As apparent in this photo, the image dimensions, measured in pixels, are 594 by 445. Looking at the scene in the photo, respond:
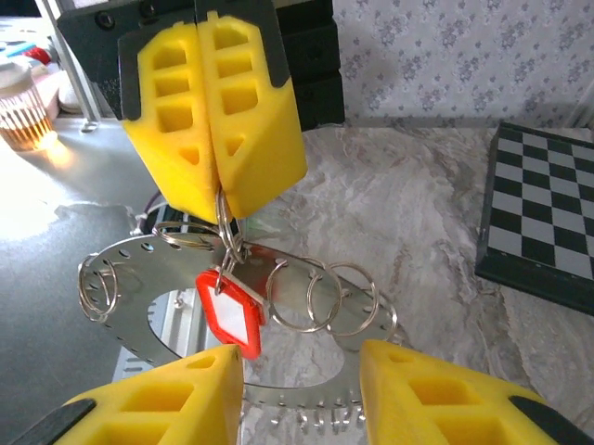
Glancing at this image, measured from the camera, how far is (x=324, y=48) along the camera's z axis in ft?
0.497

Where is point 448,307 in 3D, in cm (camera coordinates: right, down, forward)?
(18.2, 10.2, 43.7)

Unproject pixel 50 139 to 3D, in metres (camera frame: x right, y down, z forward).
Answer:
(-0.434, -0.147, 0.629)

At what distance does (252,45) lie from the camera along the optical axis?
0.109m

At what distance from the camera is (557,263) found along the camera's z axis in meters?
0.438

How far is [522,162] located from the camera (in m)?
0.584

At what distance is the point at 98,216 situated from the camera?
1.695 feet

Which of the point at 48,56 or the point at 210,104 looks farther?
the point at 48,56

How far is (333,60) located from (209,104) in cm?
7.6

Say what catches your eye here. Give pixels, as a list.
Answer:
- keyring (246, 320)

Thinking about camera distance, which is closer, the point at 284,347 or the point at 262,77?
the point at 262,77

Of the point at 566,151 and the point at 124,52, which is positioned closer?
the point at 124,52

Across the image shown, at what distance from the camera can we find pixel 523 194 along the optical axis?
1.731 ft

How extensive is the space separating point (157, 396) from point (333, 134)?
0.657m

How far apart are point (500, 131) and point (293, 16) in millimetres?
630

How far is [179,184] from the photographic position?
3.98 inches

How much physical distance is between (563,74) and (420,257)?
1.853 ft

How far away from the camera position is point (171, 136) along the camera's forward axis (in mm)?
99
